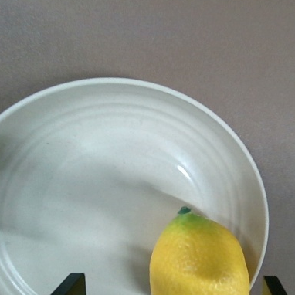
you need to point at the plate @ [59, 181] - up or down in your camera picture? Answer in a sentence. That's a move up.
What distance along the pointing axis separates the jaws from the plate @ [59, 181]? In millimeters, please. Tell me briefly. 29 millimetres ahead.
Compute the displacement from the fingertips to the lemon @ [199, 278] in the end-effector frame. In millimeters, please. Tell me briefly. Estimate: 14 millimetres right, 7 millimetres up and 0 millimetres forward.
If I wanted my jaws lined up with the plate @ [59, 181], how far would I slide sideways? In millimeters, please. Answer in a sentence. It's 74 millimetres left.
